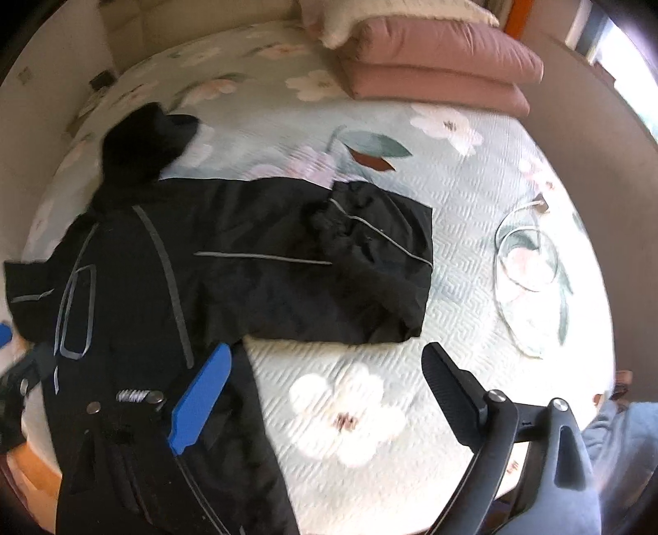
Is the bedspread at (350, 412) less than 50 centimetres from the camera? Yes.
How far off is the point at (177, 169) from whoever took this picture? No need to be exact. Roughly 44 centimetres.
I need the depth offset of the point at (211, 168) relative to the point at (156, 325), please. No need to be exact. Just about 13 centimetres.
